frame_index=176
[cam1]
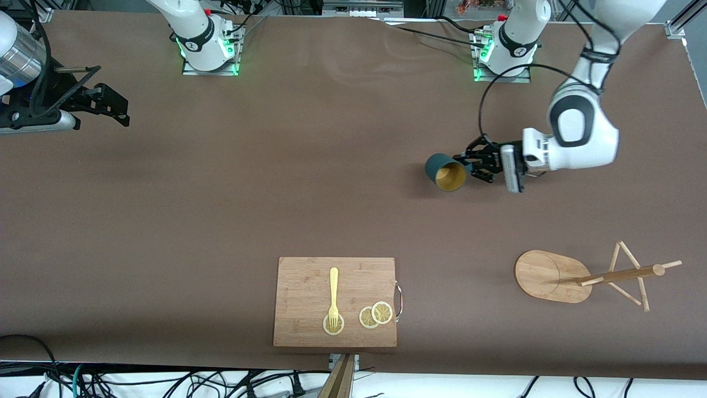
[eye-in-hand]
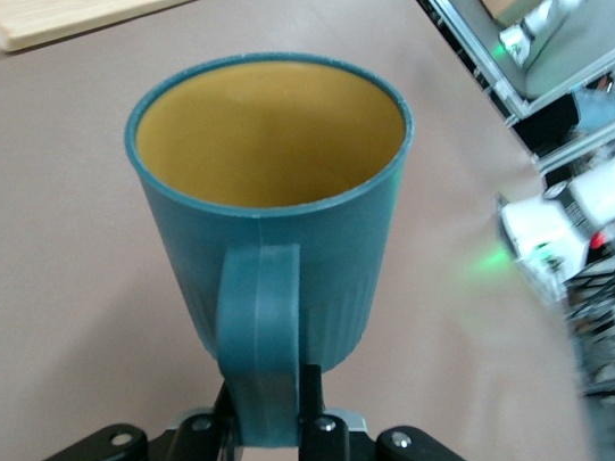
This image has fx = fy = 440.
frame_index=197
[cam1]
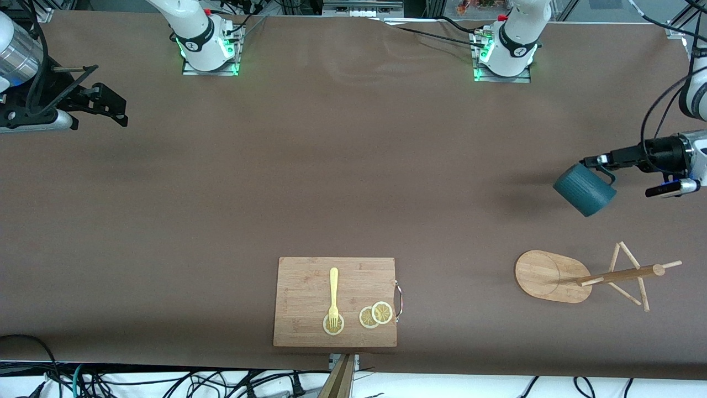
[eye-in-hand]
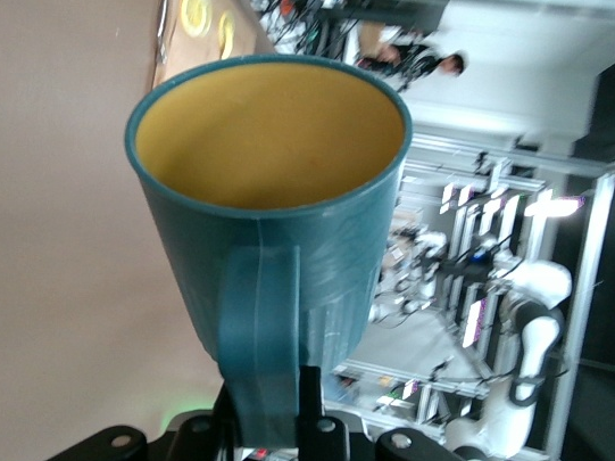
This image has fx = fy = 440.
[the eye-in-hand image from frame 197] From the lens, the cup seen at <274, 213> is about 99 millimeters away.
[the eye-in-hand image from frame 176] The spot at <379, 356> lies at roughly 453 millimeters from the camera.
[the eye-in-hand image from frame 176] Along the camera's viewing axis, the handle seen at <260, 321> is 98 millimeters out.
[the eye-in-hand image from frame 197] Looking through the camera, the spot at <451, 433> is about 1351 millimeters away.
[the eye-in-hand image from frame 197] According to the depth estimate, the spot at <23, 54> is 380 millimeters from the camera.
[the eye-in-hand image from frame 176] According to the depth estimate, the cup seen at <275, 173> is 169 millimeters from the camera.
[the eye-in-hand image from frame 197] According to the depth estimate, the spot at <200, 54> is 688 millimeters from the camera.
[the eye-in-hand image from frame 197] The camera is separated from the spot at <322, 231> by 105 millimeters.
